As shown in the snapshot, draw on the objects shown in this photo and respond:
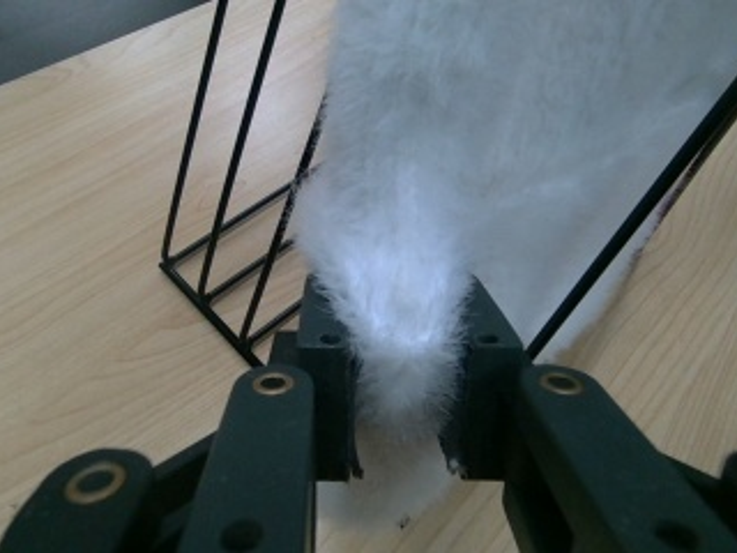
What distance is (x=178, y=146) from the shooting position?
294 mm

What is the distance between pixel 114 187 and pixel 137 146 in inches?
1.39

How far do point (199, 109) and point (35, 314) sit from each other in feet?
0.40

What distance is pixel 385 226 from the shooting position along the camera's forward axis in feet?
0.27

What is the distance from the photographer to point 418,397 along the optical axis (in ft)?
0.27

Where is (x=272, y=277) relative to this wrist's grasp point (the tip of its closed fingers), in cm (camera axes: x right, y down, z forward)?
(-4.9, -0.7, 12.9)

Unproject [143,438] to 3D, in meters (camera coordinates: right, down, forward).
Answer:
(-0.089, 0.065, 0.193)

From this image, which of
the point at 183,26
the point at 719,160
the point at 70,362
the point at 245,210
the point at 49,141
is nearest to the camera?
the point at 70,362

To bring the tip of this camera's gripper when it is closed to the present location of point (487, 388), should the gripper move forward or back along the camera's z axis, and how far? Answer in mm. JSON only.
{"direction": "back", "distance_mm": 37}

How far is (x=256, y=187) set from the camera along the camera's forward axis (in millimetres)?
277

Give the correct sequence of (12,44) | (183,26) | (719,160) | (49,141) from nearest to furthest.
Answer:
(49,141)
(719,160)
(183,26)
(12,44)

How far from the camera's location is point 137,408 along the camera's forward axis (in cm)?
20.0

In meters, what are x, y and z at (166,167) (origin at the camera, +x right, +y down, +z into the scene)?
(-0.117, -0.064, 0.283)

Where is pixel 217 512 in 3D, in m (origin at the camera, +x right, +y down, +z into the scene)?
(-0.015, 0.023, 0.048)

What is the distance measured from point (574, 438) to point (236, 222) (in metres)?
0.23

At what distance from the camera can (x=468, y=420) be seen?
0.08 m

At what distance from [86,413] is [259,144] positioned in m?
0.18

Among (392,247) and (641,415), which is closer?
(392,247)

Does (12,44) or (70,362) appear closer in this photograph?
(70,362)

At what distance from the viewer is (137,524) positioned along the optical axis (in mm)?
52

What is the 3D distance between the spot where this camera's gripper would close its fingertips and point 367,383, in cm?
3.3

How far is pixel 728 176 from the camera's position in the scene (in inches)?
12.21

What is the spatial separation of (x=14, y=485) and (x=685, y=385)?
0.28 metres

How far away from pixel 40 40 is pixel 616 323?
1.68m

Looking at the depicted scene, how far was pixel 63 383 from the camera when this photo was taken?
0.20m

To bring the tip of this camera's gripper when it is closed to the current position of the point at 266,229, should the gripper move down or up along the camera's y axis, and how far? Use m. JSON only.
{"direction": "up", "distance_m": 0.032}
